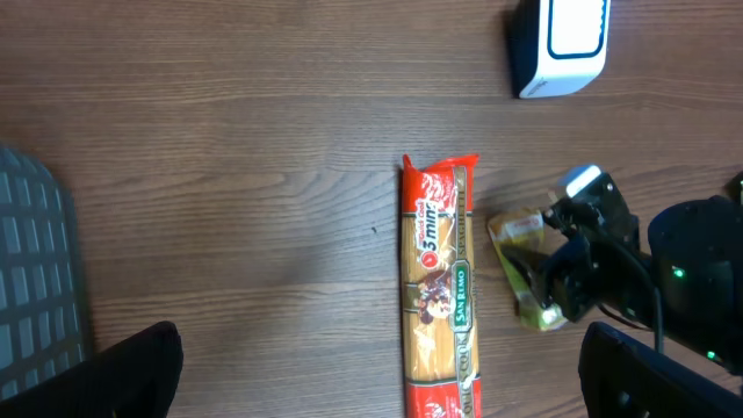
forward gap from fingertips along the tool axis to the grey gridded plastic basket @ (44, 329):
142 millimetres.
the grey gridded plastic basket offset from gripper (L/R):
249 millimetres to the left.
